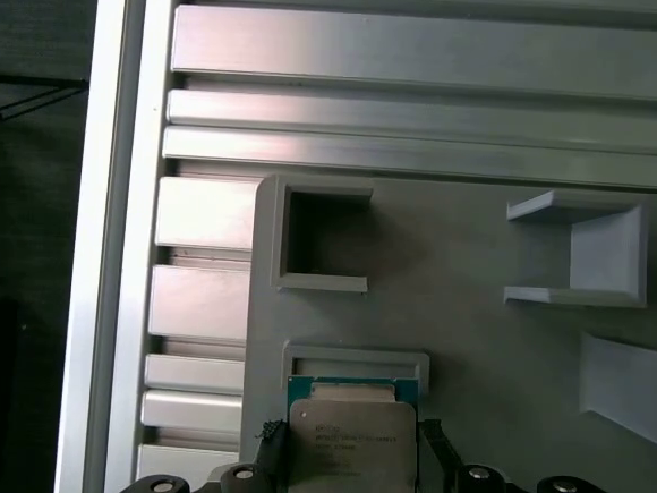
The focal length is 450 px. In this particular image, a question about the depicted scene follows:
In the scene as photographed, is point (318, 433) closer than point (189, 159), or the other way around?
point (318, 433)

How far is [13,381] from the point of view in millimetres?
1031

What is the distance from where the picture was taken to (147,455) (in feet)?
0.642

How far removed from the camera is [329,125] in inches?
7.99

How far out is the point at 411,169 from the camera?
0.200 m

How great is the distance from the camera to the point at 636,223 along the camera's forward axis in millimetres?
153

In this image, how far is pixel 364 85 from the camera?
20.4cm

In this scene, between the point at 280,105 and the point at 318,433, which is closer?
the point at 318,433

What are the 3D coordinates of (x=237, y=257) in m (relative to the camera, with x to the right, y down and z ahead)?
(-0.041, 0.005, 0.202)

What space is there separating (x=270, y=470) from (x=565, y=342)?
0.137m

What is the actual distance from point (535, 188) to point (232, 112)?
0.451 ft

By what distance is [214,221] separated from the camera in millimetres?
201

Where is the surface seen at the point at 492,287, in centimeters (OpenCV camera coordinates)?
(6.9, 1.7, 19.1)

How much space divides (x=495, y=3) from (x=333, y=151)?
0.099 metres

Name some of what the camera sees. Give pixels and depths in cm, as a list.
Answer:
- cpu (353, 450): 14.9 cm
- grey fixture plate (461, 351): 18.9 cm

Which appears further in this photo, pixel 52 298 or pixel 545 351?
pixel 52 298

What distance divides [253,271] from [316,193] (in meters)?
0.053

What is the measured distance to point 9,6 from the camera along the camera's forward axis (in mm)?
1115
